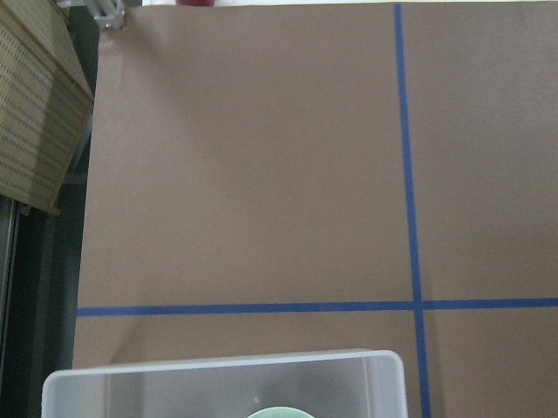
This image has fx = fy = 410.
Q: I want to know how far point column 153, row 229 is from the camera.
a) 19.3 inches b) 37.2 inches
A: a
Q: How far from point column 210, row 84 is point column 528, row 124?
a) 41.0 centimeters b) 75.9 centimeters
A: a
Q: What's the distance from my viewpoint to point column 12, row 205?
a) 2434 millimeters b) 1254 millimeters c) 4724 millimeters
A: b
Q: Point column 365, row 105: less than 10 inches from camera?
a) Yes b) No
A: b
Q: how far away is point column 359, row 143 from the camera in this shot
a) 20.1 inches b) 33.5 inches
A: a
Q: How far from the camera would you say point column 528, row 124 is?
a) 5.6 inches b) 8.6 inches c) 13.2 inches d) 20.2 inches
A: d
